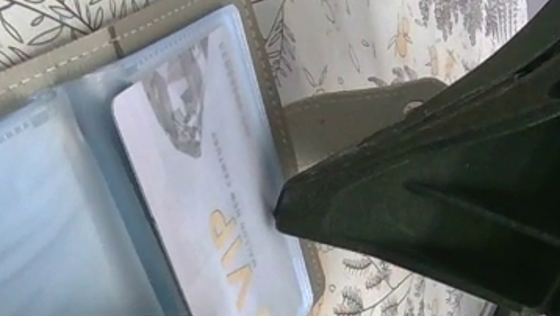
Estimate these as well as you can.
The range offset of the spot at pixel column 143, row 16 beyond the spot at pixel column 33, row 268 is 0.050 m.
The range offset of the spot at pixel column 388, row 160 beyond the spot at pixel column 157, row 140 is 0.032 m.
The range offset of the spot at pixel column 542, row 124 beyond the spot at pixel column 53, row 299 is 0.060 m.
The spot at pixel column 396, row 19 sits 0.307 m from the camera.
